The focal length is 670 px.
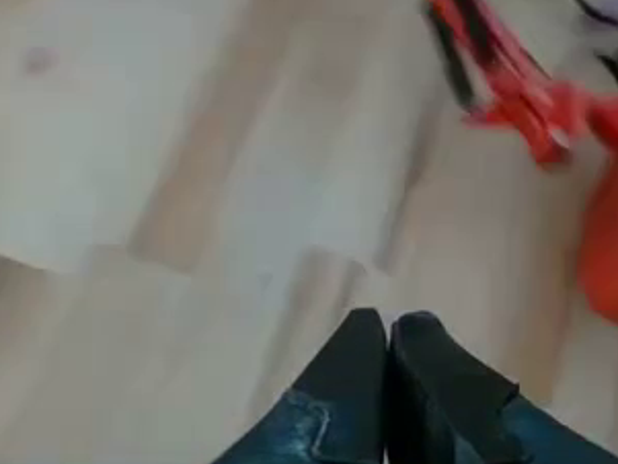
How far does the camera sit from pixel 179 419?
0.924 feet

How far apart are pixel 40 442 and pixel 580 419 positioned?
0.779ft

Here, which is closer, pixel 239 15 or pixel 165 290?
pixel 165 290

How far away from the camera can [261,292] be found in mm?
307

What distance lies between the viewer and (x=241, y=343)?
0.973 feet

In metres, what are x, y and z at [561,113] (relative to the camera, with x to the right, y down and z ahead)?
(0.118, -0.055, 0.306)

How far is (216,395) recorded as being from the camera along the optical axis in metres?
0.29

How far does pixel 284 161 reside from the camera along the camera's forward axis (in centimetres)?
33.2

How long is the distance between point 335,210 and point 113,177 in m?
0.11

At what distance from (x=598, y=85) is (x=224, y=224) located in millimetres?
232

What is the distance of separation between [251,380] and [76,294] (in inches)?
3.36

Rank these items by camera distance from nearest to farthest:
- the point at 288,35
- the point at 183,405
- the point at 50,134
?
the point at 183,405 < the point at 50,134 < the point at 288,35

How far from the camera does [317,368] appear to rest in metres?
0.08

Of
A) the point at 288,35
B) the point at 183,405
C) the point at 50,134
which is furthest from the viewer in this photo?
the point at 288,35

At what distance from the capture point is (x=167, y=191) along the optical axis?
1.042ft

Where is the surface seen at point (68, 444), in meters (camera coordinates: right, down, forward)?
(-0.097, 0.086, 0.272)

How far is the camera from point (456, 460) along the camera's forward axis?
0.06 metres

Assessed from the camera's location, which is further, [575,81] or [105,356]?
[575,81]

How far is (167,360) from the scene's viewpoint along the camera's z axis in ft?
0.95

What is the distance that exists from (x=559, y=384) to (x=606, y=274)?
0.06 metres

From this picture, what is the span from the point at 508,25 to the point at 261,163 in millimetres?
174

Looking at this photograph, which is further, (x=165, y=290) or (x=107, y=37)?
(x=107, y=37)

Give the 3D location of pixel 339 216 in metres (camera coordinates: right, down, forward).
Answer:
(0.015, -0.008, 0.326)
